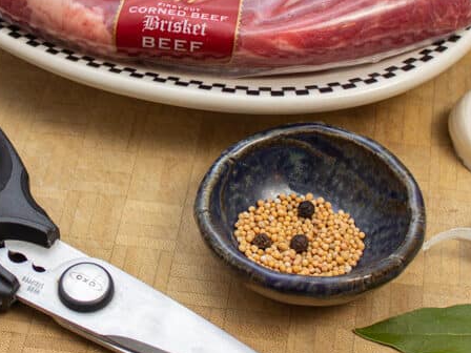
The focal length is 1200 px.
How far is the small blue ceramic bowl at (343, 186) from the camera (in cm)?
64.5
